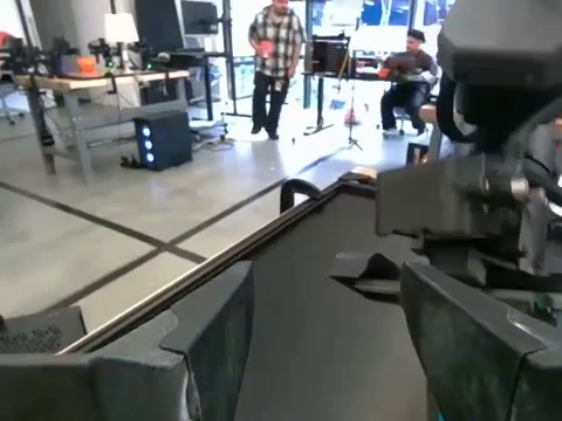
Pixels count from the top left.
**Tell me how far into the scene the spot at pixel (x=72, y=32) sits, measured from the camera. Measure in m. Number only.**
2.799

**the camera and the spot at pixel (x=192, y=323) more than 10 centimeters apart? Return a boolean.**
false

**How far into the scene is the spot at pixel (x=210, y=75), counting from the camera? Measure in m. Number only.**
3.149

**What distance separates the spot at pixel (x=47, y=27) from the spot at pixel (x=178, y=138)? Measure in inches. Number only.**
55.3

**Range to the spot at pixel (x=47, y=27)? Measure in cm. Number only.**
288.7

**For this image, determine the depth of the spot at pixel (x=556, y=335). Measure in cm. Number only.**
6.3

